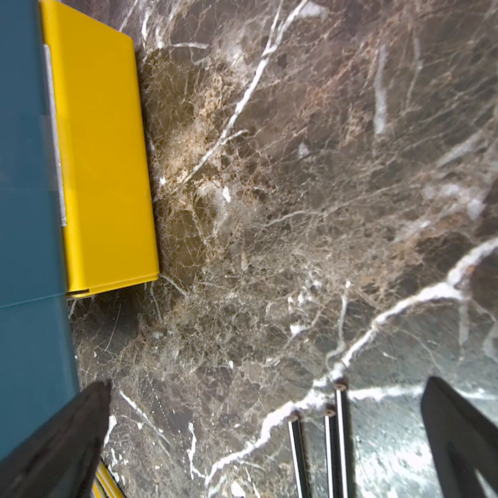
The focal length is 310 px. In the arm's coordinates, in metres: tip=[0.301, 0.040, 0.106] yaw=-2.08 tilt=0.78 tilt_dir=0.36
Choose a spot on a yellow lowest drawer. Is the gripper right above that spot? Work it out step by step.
Yellow lowest drawer: pixel (92, 83)
Going straight down, the gripper lands at: (366, 322)
Error right in the picture ≈ -0.195 m
Error up in the picture ≈ 0.154 m
Picture right, in the arm's axes = (cos(yaw), sin(yaw)) = (cos(-2.08), sin(-2.08)) = (-0.487, -0.873)
Picture up, in the arm's axes = (-sin(yaw), cos(yaw)) = (0.873, -0.487)
Move = error right * picture right + error up * picture up = -0.195 * (-0.487, -0.873) + 0.154 * (0.873, -0.487) = (0.229, 0.095) m
Target = tip + move = (0.301, 0.040) + (0.229, 0.095) = (0.530, 0.135) m
Distance to move = sqrt(0.229^2 + 0.095^2) = 0.248 m
Lined up (within 0.02 m)? 0.248 >= 0.02, so no
